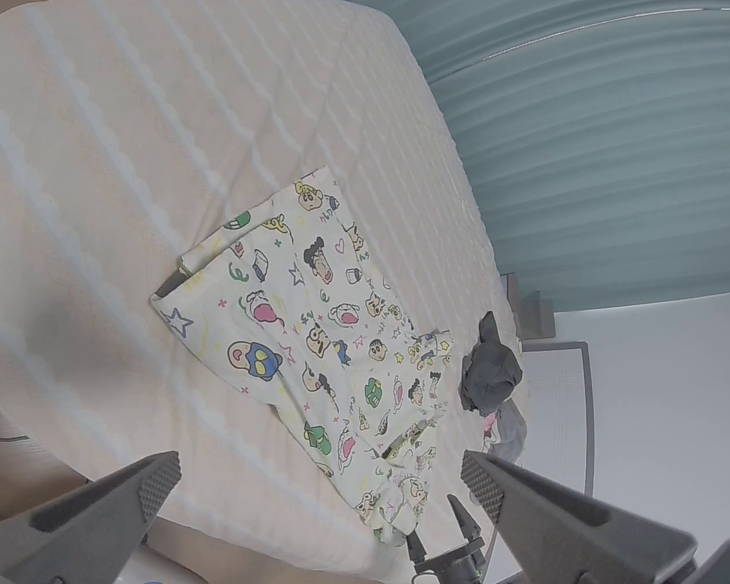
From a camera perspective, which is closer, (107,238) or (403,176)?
(107,238)

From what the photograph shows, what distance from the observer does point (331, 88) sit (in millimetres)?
502

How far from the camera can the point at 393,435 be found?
0.48 m

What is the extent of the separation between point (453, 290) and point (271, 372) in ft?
2.29

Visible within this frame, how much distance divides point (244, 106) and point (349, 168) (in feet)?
0.71

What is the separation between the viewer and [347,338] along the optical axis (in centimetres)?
41.3

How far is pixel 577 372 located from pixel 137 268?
2060 millimetres

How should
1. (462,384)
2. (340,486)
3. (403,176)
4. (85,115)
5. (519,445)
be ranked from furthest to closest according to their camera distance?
1. (519,445)
2. (462,384)
3. (403,176)
4. (340,486)
5. (85,115)

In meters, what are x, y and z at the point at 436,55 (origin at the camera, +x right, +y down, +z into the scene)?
(0.365, -1.089, 1.194)

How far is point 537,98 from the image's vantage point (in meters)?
1.18

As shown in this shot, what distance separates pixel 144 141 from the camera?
216 mm

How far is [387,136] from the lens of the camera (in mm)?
666

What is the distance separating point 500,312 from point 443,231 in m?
0.75

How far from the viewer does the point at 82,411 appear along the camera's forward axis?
15.5 centimetres

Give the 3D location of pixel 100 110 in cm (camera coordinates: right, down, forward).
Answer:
(-22.5, -16.7, 17.9)

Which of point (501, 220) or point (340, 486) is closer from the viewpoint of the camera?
point (340, 486)

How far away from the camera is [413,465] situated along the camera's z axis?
0.55 metres

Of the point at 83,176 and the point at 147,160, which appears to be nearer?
the point at 83,176

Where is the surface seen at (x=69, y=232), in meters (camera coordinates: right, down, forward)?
(-0.217, -0.049, 0.158)

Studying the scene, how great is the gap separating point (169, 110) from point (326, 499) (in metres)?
0.49

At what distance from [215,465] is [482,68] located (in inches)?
65.60

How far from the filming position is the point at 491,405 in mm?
856

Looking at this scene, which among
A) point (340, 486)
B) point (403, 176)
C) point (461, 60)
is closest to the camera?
point (340, 486)
